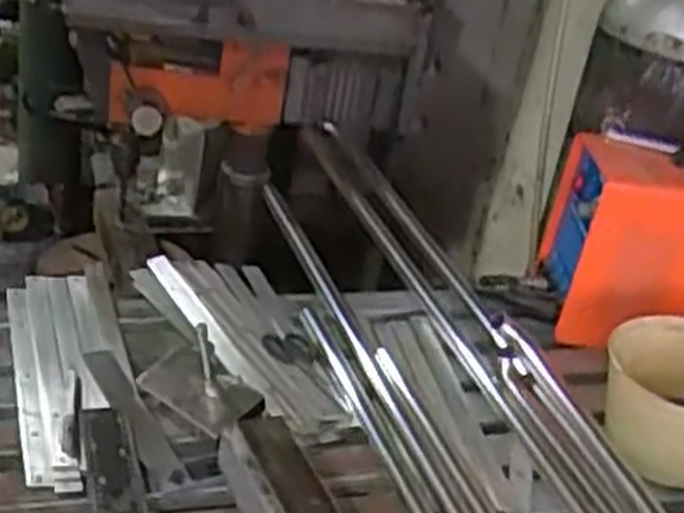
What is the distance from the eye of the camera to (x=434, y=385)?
1.25 meters

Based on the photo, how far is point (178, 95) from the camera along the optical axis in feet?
5.82

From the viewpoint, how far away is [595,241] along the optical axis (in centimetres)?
120.4

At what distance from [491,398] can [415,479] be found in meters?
0.17

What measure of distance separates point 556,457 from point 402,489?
7.63 inches

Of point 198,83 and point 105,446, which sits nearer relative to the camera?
point 105,446

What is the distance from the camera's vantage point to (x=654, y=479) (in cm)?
109.6

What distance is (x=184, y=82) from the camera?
1.73 meters

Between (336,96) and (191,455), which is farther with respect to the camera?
(336,96)

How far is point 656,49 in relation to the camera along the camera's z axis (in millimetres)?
1298

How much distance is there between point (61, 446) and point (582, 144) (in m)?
0.70

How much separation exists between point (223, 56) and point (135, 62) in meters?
0.17

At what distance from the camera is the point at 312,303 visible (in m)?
1.30

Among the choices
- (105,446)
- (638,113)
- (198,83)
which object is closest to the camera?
(105,446)

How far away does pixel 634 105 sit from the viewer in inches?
53.22

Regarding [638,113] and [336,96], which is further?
[336,96]

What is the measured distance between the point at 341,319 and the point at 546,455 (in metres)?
0.32

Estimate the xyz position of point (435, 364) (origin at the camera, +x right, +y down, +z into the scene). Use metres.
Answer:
(0.111, 0.129, 1.235)

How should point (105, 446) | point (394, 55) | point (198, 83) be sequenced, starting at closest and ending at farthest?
point (105, 446) → point (394, 55) → point (198, 83)

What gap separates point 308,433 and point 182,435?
0.437ft

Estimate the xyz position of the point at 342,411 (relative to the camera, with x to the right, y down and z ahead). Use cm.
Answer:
(0.0, 16.6, 110.0)

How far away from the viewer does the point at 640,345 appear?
3.733ft

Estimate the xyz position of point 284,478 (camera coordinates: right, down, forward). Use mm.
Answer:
(-53, 205, 939)
